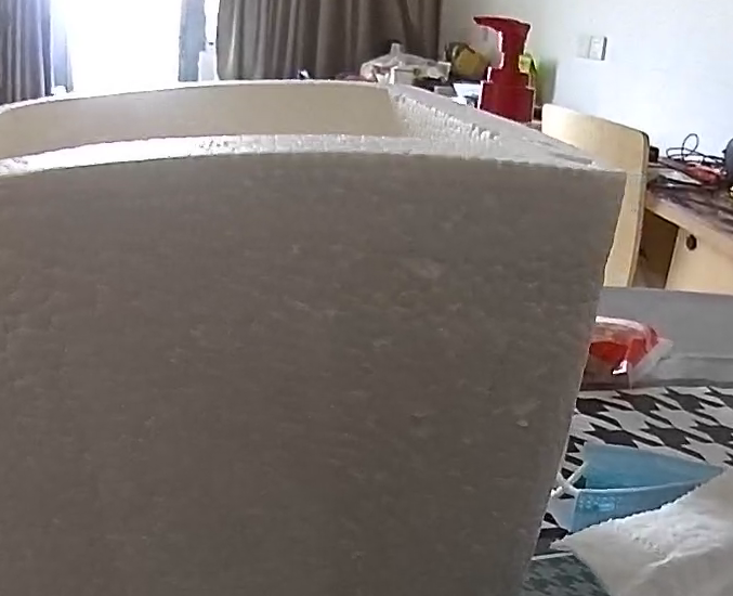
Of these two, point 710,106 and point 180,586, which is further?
point 710,106

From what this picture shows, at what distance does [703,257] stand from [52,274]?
100.8cm

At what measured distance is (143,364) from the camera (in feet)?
0.357

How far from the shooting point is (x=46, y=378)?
0.347ft

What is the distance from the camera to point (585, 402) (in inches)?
14.05

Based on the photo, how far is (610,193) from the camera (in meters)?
0.114

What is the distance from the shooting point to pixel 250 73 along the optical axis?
351.3 centimetres

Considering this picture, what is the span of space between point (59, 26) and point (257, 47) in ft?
3.607

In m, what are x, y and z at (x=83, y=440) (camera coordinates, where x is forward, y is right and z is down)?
(0.112, -0.052, 0.024)

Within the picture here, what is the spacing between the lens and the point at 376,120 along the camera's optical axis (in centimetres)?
24.5

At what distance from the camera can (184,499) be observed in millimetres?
121

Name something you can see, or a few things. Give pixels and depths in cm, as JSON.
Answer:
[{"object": "white foam box", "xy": [174, 422], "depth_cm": 11.5}]

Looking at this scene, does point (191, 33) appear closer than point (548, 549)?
No

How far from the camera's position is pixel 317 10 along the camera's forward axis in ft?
11.396

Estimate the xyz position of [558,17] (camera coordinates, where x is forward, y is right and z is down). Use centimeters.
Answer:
(237.8, 70.8, -113.1)

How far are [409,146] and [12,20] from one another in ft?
12.324

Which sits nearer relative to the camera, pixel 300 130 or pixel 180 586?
pixel 180 586

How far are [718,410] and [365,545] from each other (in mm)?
314
